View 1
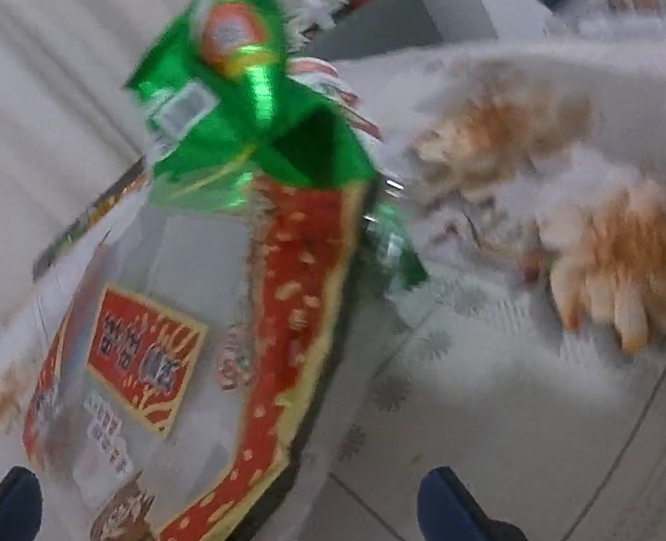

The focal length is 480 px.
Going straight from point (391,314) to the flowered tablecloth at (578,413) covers 93 mm.
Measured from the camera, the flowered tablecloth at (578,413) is 136 mm away.
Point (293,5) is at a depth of 1324 mm.
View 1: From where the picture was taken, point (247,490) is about 129 mm away.
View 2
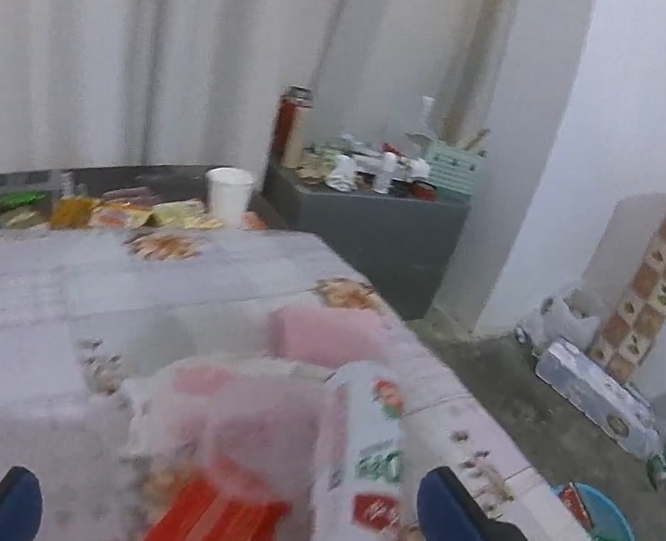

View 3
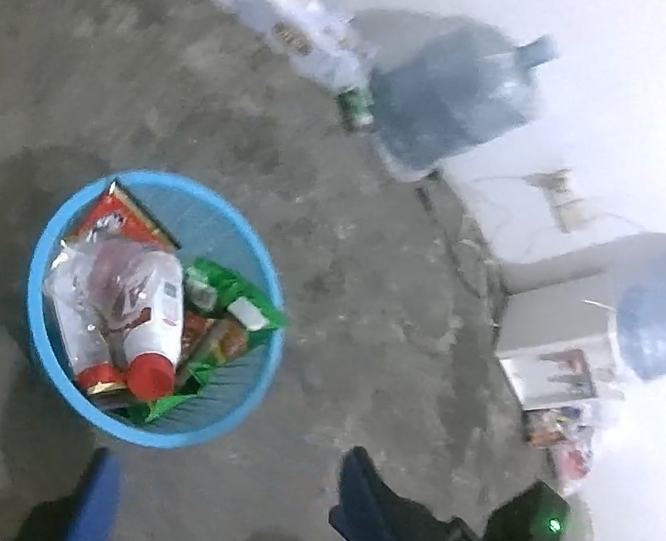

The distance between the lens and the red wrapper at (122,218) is 407 mm.
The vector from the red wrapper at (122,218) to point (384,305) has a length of 644 mm.
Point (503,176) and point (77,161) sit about 1071 mm from each other.
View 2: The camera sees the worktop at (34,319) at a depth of 396 mm.
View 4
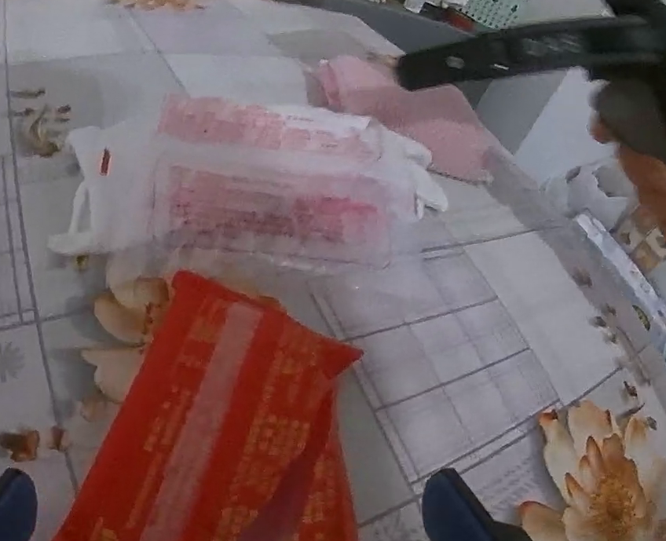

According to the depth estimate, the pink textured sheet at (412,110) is 284 mm from the camera.
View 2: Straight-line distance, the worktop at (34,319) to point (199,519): 266 mm.
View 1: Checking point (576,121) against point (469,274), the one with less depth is point (469,274).
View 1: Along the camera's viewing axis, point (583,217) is 191 mm out.
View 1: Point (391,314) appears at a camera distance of 208 mm.
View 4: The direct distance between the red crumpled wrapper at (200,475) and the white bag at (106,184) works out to 111 mm.
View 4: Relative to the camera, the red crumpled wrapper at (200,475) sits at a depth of 118 mm.
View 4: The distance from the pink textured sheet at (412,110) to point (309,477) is 228 mm.
